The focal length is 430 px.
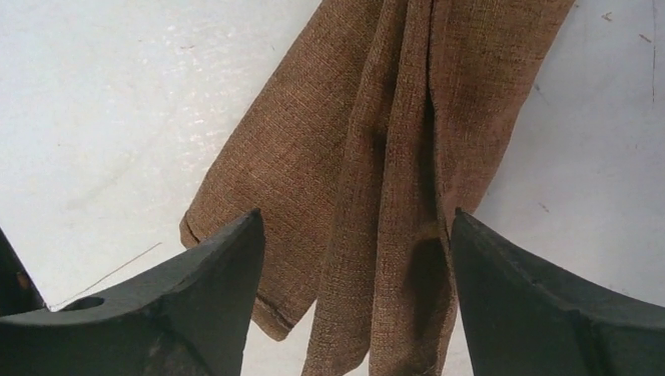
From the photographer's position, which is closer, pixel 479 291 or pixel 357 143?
pixel 479 291

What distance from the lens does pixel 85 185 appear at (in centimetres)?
20.8

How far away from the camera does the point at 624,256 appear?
20.8 centimetres

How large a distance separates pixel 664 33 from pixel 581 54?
0.113 ft

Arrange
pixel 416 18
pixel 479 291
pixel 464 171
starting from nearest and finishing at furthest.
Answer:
pixel 479 291
pixel 416 18
pixel 464 171

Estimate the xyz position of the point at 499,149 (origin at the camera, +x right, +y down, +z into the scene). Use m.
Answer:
(0.067, -0.016, 0.169)

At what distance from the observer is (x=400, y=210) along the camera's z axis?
0.502 ft

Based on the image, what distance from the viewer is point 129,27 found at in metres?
0.178

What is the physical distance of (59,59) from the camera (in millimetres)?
185

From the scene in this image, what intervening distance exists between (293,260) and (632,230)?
165 millimetres

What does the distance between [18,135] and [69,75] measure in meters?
0.039

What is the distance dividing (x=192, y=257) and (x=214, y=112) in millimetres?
102

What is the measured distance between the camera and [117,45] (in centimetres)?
18.1

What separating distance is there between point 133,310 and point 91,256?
0.585 ft

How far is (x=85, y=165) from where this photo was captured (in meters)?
0.204

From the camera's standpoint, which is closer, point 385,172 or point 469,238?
point 469,238

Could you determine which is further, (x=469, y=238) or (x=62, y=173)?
(x=62, y=173)

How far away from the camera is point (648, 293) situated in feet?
0.711

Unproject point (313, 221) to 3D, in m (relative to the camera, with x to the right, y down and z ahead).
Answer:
(-0.007, 0.014, 0.183)

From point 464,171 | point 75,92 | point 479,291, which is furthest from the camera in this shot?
point 75,92

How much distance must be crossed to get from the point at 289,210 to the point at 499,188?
97 mm

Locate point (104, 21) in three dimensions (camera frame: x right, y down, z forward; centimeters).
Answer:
(-9.2, -6.8, 17.8)

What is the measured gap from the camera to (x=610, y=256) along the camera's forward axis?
0.209m
